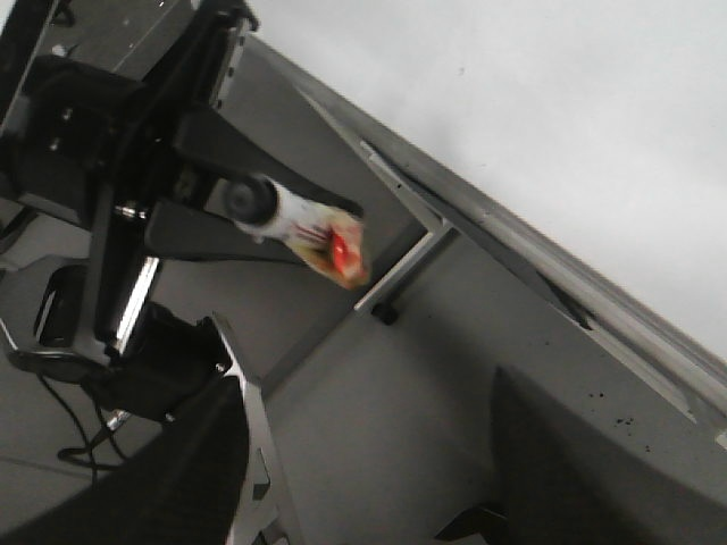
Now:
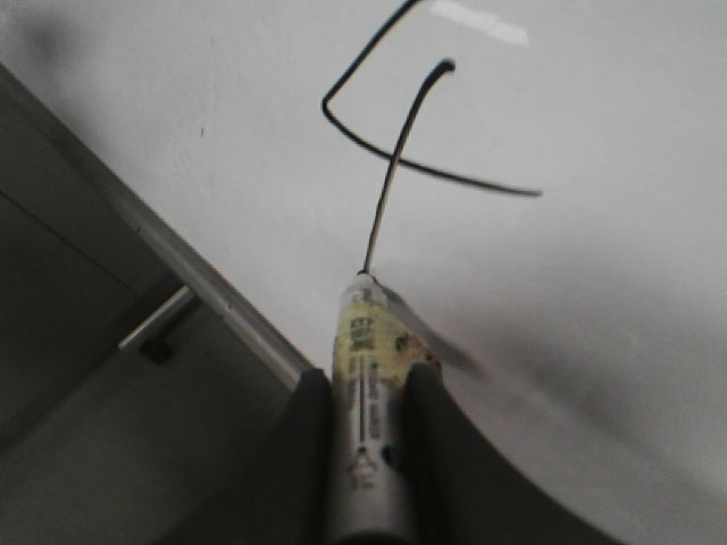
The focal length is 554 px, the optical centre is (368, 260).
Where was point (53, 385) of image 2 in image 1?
[306, 339]
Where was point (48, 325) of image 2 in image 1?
[301, 287]
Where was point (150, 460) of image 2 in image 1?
[384, 407]
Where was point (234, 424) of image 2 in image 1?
[457, 380]
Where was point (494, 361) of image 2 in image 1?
out of view
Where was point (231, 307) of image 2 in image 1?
[487, 214]
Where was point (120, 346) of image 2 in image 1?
[356, 308]
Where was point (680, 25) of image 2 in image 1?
out of view
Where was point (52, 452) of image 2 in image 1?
[306, 395]
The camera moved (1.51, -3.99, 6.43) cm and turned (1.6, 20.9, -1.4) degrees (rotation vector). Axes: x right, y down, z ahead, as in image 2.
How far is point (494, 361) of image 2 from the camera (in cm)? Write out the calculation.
Same point in image 1: out of view, so can't triangulate
Depth by eye ≈ 16.9 cm
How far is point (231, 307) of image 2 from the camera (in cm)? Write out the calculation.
Same point in image 1: (487, 214)
Lens distortion: small
With the camera's turn undone = (487, 214) rotated by (-1.6, -20.9, 1.4) degrees = (283, 231)
Disparity in y = 231 - 307 = -76 px
Pixels from centre = 231 - 260 = -29 px
Depth = (focal length * move down - pixels from centre * move ahead) / disparity = (554 * (-3.99) - (-29) * 6.43) / (-76) = (-2210.46 - (-186.47)) / (-76) = -2023.99 / (-76) = 26.6 cm
